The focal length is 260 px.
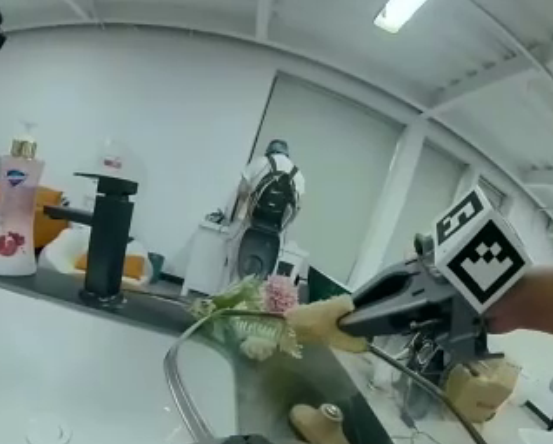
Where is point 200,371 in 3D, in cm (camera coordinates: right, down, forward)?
(-7.5, 14.7, 22.4)

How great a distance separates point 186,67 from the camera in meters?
2.757

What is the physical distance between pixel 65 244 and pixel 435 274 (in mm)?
2538

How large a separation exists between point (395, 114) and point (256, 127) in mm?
1606

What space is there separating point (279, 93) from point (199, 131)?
0.993 meters

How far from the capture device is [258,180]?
2091 millimetres

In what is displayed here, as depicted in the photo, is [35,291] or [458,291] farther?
[35,291]

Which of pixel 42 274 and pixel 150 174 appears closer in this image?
pixel 42 274

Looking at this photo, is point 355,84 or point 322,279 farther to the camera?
point 355,84

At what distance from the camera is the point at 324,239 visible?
124.33 inches

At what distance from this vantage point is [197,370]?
0.225 meters

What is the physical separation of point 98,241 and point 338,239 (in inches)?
119.21

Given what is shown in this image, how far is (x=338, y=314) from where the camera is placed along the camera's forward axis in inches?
10.97

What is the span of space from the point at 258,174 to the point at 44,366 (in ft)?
6.575

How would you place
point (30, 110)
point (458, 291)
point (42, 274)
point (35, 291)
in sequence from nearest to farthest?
point (458, 291) → point (35, 291) → point (42, 274) → point (30, 110)

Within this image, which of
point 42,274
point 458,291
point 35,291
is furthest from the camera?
point 42,274

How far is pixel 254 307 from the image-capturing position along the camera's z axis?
1.128 ft

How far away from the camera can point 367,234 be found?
319.5 centimetres

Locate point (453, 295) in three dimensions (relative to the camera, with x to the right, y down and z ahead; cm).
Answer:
(15.2, 5.3, 20.1)

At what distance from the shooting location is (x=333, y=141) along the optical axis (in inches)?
123.25

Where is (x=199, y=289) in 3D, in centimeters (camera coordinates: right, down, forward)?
(-72.0, 61.2, 231.1)

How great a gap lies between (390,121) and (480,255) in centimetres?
350.3

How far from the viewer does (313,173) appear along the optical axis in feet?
10.208
